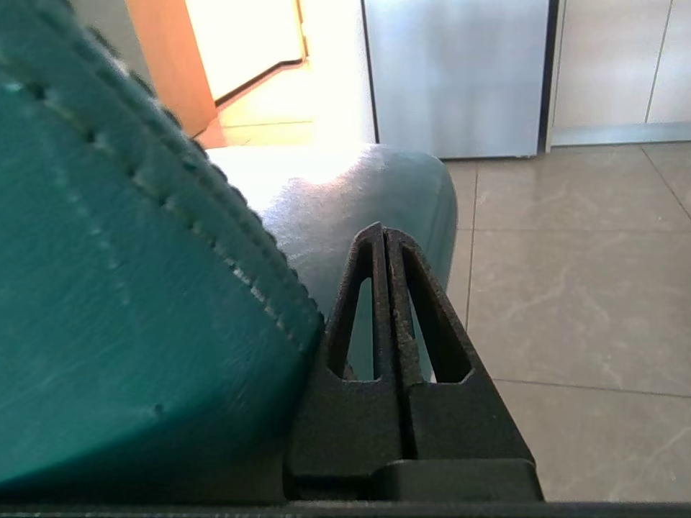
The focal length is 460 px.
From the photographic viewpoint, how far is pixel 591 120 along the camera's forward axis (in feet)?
5.502

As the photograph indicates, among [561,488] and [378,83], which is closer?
[561,488]

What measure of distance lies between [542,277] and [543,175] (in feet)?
2.133

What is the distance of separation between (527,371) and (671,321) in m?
0.353

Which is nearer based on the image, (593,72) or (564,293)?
(564,293)

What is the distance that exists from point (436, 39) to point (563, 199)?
2.356ft

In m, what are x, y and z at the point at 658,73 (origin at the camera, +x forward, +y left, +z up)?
(1.522, -1.035, 0.612)

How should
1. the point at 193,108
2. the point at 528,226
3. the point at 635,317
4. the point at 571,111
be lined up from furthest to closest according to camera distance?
the point at 193,108 → the point at 571,111 → the point at 528,226 → the point at 635,317

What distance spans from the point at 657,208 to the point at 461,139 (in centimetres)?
72.0

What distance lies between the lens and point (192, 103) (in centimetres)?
219.2

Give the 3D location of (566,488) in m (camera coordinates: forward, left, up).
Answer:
(0.726, -0.348, -0.362)

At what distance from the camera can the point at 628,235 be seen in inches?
51.02

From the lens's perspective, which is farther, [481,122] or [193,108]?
[193,108]

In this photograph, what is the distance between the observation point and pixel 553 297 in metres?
1.121

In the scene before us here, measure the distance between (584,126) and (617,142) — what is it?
0.142 meters

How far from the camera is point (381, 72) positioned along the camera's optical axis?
1.815m

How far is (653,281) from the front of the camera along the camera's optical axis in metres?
1.115

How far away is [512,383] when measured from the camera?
36.28 inches

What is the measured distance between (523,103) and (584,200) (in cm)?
41.8

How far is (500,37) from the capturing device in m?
1.561

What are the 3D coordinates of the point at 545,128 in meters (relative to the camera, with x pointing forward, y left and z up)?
(1.673, -0.724, 0.472)

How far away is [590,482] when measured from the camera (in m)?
0.730

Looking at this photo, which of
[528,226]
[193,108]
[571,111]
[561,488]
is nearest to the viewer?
[561,488]
